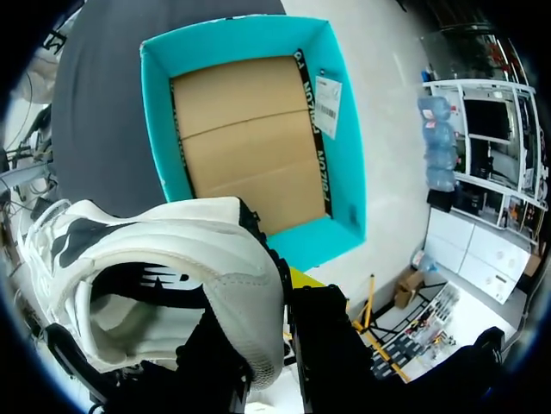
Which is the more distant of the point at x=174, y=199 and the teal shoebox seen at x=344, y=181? The teal shoebox seen at x=344, y=181
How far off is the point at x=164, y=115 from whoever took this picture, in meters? 0.219 meters
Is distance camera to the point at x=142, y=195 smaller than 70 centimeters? Yep
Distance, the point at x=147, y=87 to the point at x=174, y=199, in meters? 0.152 meters
